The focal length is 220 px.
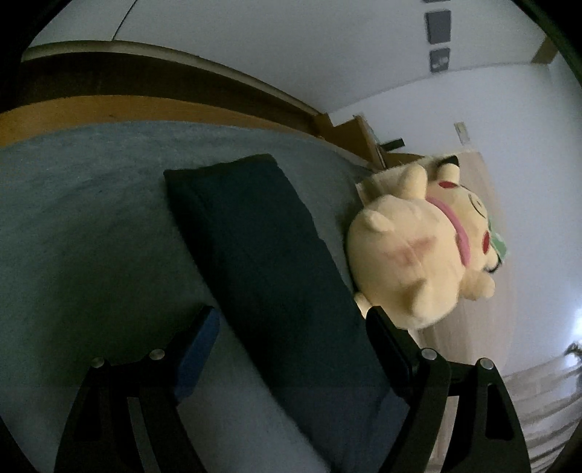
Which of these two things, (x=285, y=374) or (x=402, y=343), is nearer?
(x=402, y=343)

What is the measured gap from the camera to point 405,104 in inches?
53.54

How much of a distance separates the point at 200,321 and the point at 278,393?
0.264 ft

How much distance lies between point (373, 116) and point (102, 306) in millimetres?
2021

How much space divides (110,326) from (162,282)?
0.126 ft

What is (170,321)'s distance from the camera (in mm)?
101

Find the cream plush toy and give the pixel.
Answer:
(418, 247)

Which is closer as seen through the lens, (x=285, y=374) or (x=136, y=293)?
(x=136, y=293)

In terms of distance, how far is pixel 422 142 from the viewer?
1410 millimetres

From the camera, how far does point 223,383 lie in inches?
4.28

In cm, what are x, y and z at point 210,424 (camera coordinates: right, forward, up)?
(-4.4, 9.2, -9.9)

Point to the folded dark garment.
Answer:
[269, 269]

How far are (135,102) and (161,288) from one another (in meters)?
0.212

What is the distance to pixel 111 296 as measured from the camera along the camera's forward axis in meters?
0.080

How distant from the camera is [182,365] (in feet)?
0.225

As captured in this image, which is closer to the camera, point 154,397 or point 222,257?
point 154,397

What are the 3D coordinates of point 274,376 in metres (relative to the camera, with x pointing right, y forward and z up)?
(-0.010, 0.132, -0.085)

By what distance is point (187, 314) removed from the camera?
109mm

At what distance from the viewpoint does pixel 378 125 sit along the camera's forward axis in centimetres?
155.6
